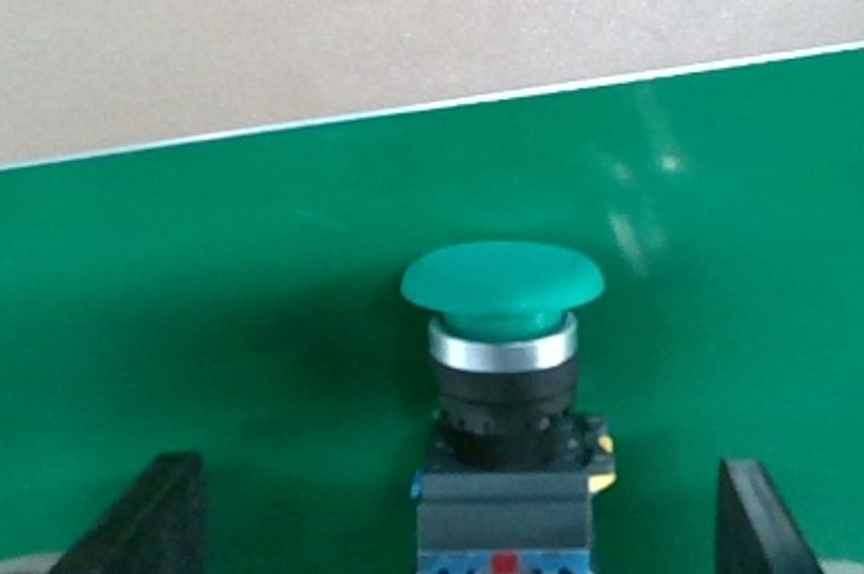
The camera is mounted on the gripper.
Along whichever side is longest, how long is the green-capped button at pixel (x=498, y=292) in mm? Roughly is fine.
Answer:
Estimated 40 mm.
